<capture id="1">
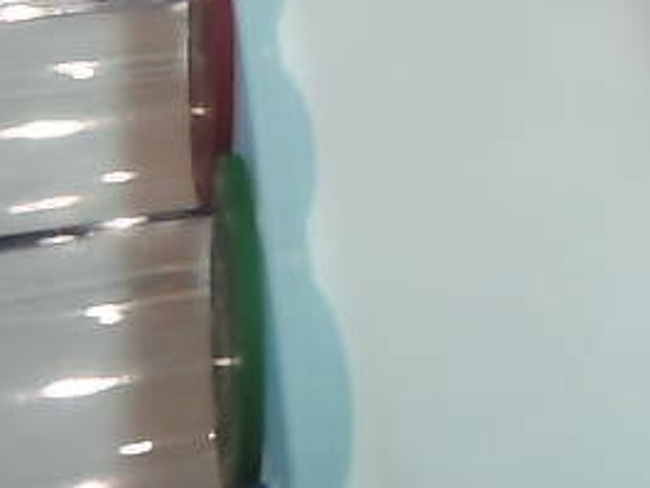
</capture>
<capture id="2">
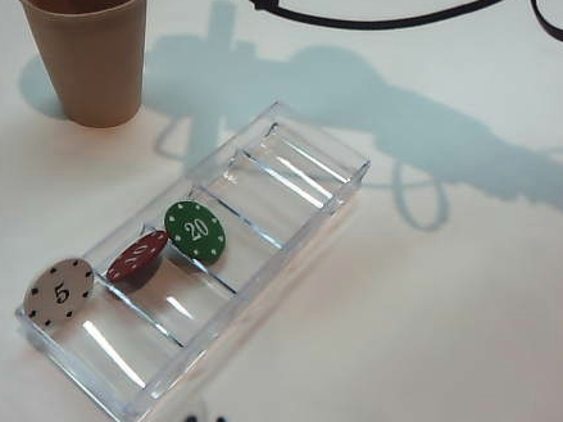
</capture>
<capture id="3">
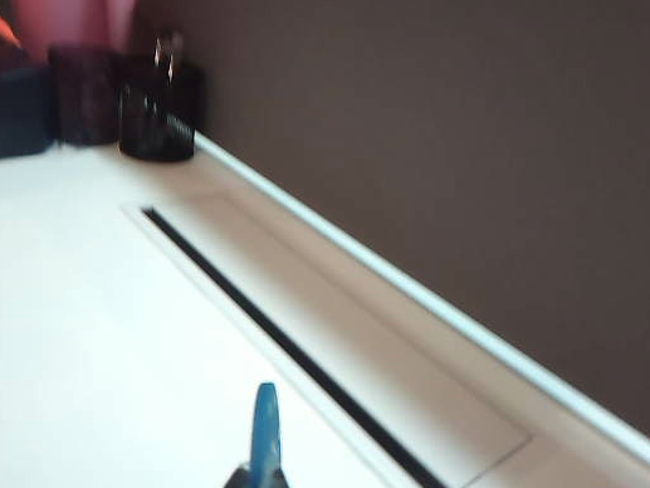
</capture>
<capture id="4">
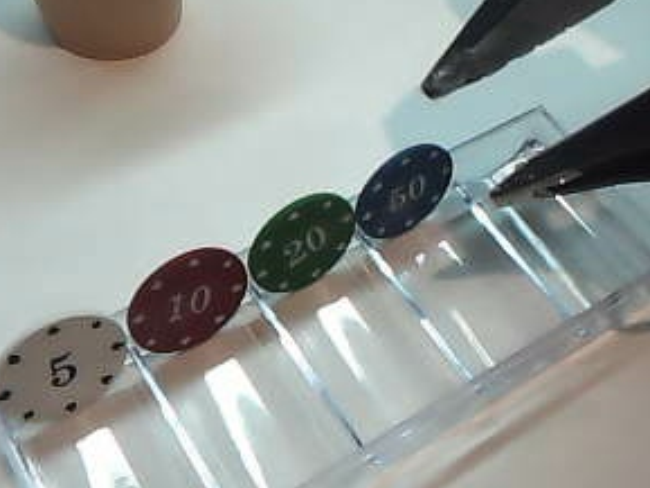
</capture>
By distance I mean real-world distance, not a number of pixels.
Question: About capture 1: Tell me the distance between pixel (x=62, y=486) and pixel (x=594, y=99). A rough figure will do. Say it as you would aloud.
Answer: Ten centimetres

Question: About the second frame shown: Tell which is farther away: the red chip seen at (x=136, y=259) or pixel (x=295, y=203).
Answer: Pixel (x=295, y=203)

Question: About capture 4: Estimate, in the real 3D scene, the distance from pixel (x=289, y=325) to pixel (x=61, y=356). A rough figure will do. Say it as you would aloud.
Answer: Seven centimetres

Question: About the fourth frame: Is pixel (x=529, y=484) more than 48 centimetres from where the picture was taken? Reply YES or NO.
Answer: NO

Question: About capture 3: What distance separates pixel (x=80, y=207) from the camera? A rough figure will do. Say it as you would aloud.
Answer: Fifty-one centimetres

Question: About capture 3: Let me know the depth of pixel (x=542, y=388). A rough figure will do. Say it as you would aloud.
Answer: Forty centimetres

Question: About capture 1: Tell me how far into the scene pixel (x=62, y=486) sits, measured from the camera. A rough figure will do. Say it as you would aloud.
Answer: Fourteen centimetres

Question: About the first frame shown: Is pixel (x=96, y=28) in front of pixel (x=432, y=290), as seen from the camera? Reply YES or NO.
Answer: NO

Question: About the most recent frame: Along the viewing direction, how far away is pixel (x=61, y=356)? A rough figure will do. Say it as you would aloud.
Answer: Twenty-nine centimetres

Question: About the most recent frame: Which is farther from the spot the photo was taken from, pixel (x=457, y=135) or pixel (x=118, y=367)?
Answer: Pixel (x=457, y=135)

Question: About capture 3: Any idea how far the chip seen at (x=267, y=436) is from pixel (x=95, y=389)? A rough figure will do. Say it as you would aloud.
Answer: Twenty-six centimetres

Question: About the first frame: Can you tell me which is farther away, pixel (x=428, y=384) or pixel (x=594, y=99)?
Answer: Pixel (x=594, y=99)

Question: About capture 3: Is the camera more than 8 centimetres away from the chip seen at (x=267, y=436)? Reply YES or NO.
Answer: YES

